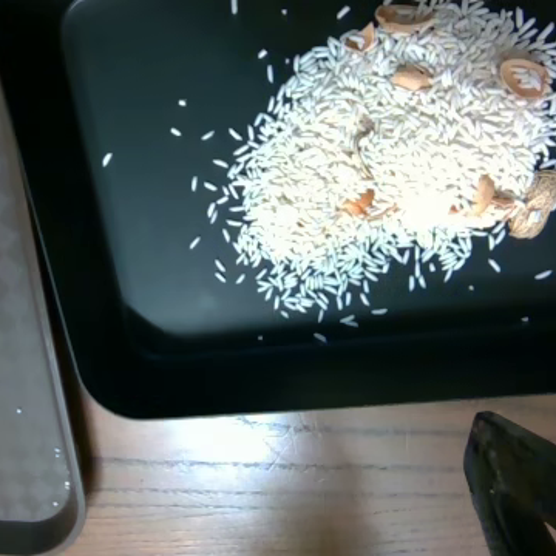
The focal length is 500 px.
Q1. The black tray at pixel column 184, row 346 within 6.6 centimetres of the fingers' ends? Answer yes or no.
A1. no

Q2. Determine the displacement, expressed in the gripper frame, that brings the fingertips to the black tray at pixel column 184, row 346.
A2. 1.3 centimetres left; 6.3 centimetres down; 13.8 centimetres forward

